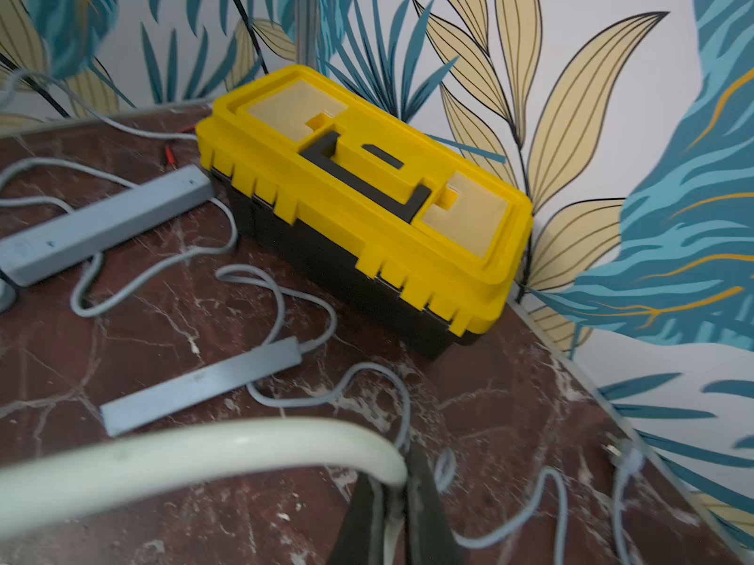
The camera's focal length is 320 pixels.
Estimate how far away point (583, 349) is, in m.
0.482
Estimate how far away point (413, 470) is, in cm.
7.9
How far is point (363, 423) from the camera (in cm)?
36.6
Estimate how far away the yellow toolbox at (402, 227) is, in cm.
31.0
